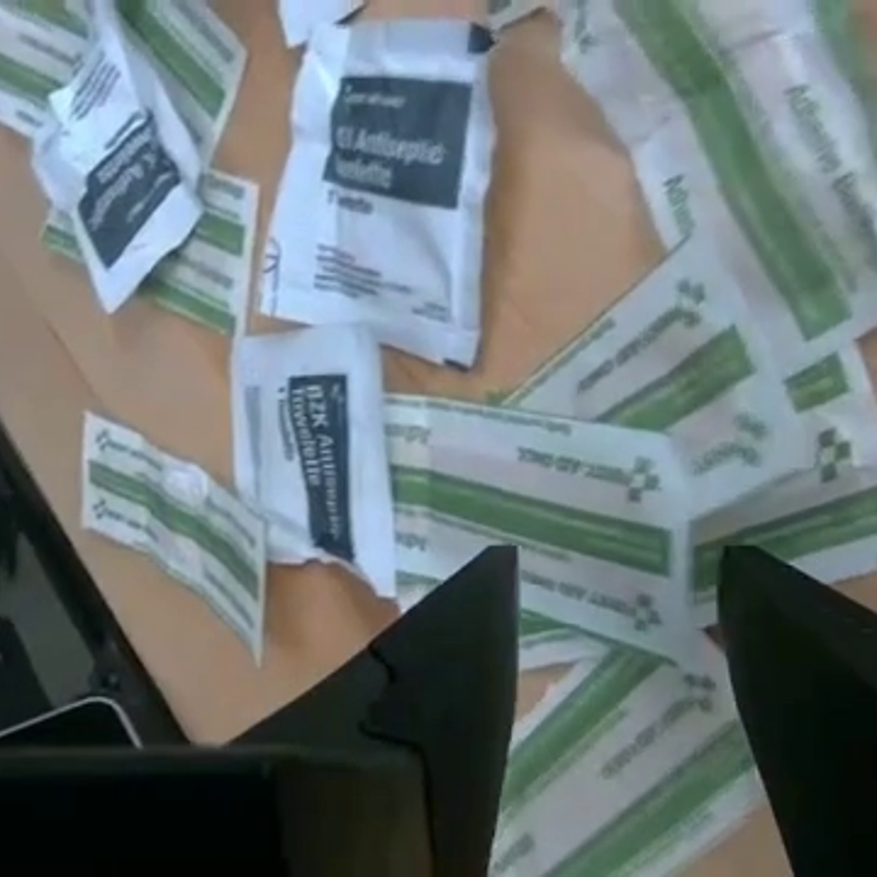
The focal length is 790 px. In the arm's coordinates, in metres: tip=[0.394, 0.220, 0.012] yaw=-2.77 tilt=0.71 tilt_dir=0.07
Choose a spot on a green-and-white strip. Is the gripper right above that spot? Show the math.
Green-and-white strip: at (566, 517)
Where the gripper would land: (669, 550)
Gap right in the picture ≈ -0.018 m
Gap up in the picture ≈ 0.003 m
Picture right, in the arm's axes = (cos(yaw), sin(yaw)) = (cos(-2.77), sin(-2.77)) = (-0.932, -0.363)
Picture up, in the arm's axes = (-sin(yaw), cos(yaw)) = (0.363, -0.932)
Move = gap right × picture right + gap up × picture up = -0.018 × (-0.932, -0.363) + 0.003 × (0.363, -0.932) = (0.018, 0.004) m
New position = tip + move = (0.394, 0.220) + (0.018, 0.004) = (0.412, 0.224) m
Length of the move = √(0.018² + 0.004²) = 0.018 m
Lined up (within 0.02 m)? 0.018 < 0.02, so yes
